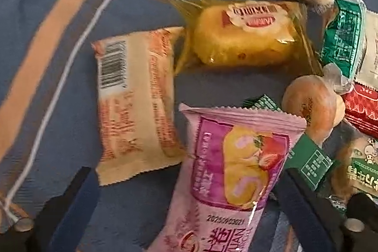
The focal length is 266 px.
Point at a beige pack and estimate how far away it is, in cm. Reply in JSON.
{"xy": [136, 105], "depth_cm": 14.6}
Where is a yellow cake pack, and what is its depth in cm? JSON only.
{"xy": [244, 37], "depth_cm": 16.0}
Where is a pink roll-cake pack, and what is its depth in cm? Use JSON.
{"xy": [223, 184], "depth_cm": 12.0}
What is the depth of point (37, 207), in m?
0.150
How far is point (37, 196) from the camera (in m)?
0.153
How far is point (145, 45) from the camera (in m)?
0.160
